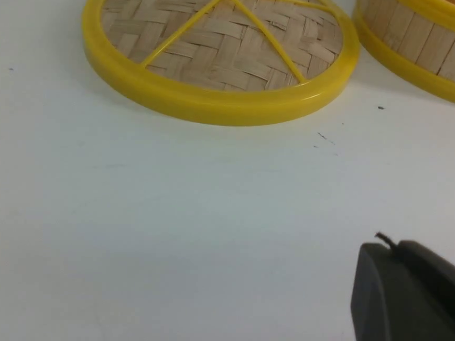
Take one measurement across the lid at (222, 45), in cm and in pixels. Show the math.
True span ≈ 20.3 cm
Edge pixels: (84, 45), (359, 45)
Apparent span = 359 - 84 = 275 px
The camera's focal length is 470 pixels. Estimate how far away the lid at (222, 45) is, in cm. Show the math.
Distance from the camera = focal length · true span / apparent span = 470 · 20.3 / 275 = 34.7 cm
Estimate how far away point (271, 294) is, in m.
0.223
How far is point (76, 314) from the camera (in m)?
0.206
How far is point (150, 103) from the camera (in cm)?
30.6
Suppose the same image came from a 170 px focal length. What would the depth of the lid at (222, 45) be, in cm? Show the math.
Distance from the camera = focal length · true span / apparent span = 170 · 20.3 / 275 = 12.5 cm
